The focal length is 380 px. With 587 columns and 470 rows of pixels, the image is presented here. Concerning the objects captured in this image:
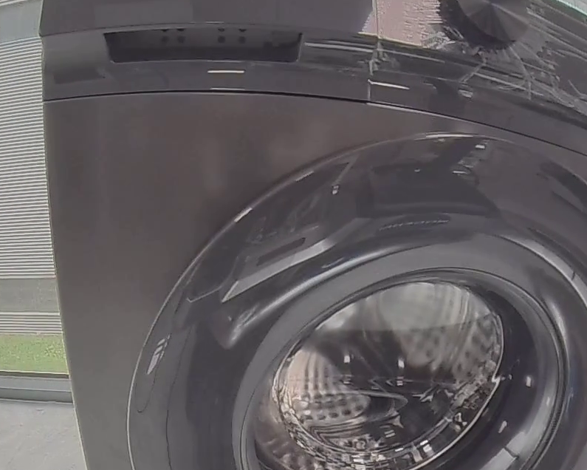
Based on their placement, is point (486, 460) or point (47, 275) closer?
point (486, 460)

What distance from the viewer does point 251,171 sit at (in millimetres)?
250

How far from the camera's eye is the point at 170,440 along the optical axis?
0.247 m

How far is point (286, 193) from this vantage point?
22.7 cm

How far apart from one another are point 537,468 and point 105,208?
0.456 meters

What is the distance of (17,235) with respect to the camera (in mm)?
907

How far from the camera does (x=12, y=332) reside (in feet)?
3.083

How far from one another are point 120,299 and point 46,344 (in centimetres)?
97.7

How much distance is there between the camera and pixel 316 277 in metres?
0.250

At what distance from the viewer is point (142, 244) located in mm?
248

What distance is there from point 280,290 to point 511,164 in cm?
18.9

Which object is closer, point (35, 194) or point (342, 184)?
point (342, 184)

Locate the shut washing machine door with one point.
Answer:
(201,365)

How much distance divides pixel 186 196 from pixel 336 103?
0.111 m

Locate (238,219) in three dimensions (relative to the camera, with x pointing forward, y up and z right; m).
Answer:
(0.222, 0.009, -0.031)

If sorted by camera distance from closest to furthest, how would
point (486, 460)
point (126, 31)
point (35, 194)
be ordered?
point (126, 31), point (486, 460), point (35, 194)

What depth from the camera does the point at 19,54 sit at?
0.839 metres

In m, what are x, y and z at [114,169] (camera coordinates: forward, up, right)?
(0.237, 0.047, -0.113)
